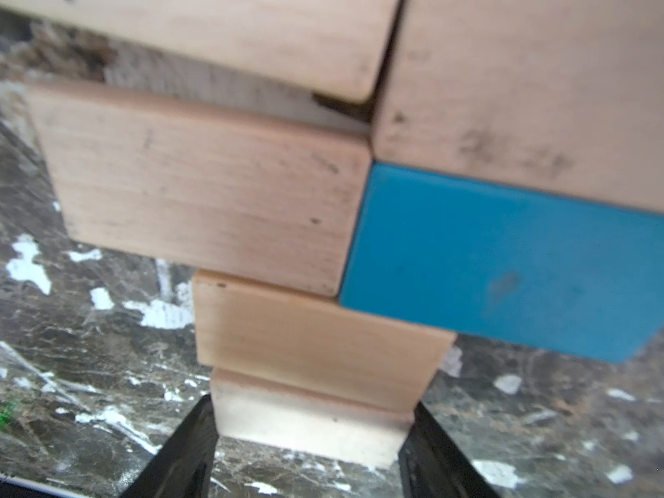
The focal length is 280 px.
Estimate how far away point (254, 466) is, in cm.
13.9
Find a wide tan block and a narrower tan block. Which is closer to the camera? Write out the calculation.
Wide tan block: at (201, 185), depth ≈ 5.1 cm
Narrower tan block: at (264, 412), depth ≈ 8.3 cm
Compare the depths: 5.1 < 8.3
Closer to the camera: wide tan block
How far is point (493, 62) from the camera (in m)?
0.037
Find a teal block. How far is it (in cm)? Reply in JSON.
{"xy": [533, 268], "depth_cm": 4.9}
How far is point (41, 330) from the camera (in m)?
0.108
